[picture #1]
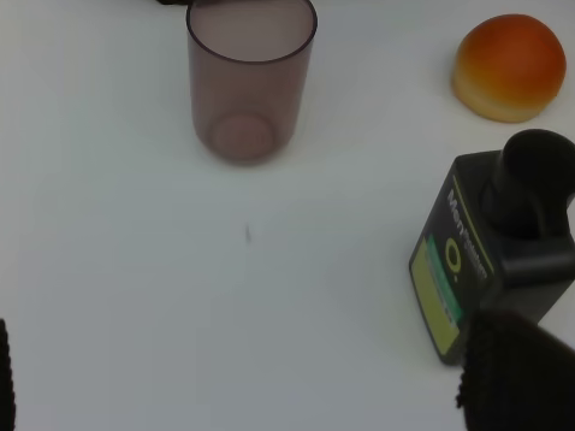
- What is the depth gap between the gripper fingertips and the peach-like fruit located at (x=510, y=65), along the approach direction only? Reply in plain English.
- The peach-like fruit located at (x=510, y=65): 31.3cm.
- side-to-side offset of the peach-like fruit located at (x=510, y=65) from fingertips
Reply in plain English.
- Maybe 17.0cm to the right.
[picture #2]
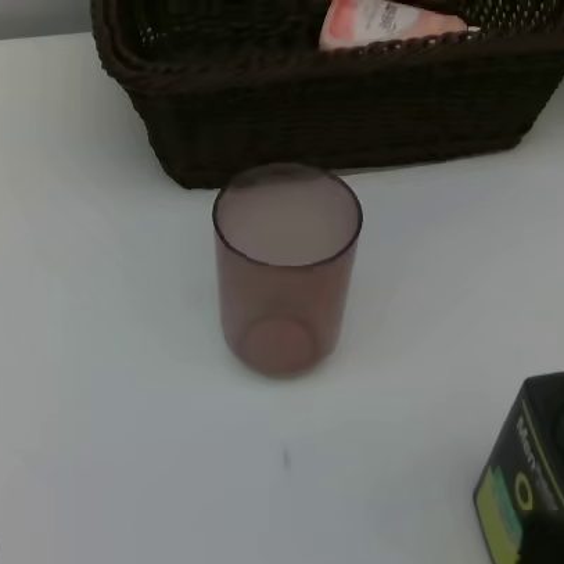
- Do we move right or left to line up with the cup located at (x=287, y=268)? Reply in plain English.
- That's right.
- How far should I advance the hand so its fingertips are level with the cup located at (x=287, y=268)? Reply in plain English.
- Looks like 23.4cm.
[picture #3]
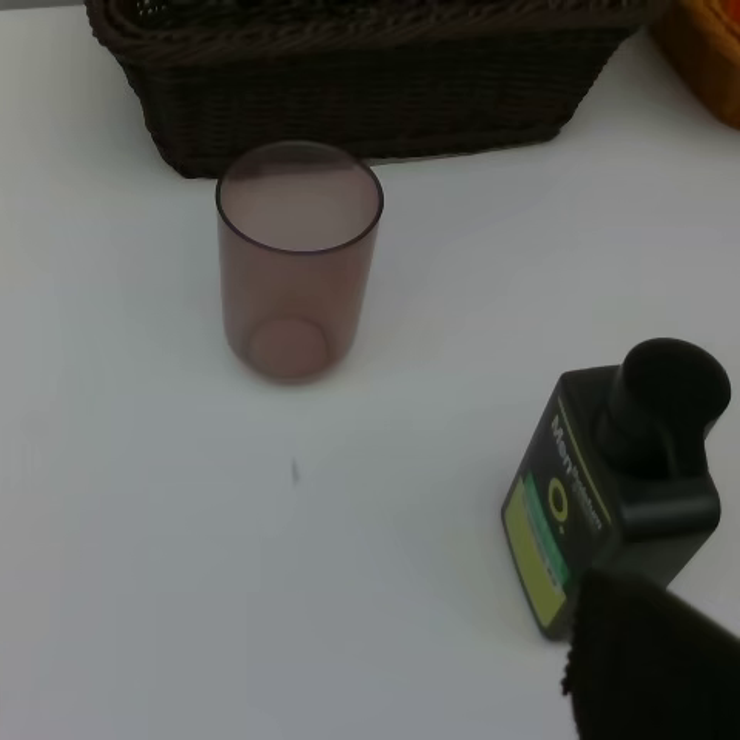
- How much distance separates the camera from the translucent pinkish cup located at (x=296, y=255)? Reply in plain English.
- About 34.9cm.
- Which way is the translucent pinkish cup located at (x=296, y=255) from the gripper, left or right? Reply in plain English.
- Right.
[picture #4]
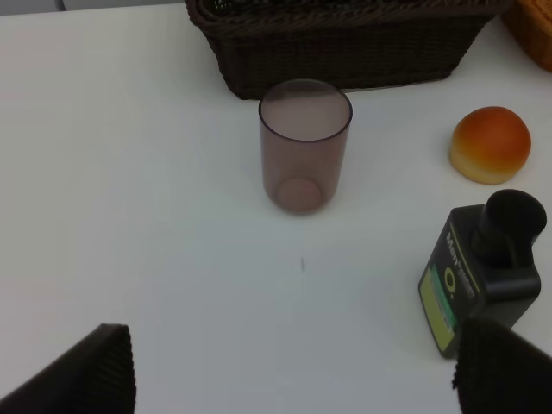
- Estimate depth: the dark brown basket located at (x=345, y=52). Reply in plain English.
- Around 47.9cm.
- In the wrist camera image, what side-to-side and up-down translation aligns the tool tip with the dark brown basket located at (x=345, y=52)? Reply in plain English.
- Needs 5.8cm to the right and 2.0cm up to point at the dark brown basket located at (x=345, y=52).
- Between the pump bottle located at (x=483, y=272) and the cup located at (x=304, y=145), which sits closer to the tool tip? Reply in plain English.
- Nearer: the pump bottle
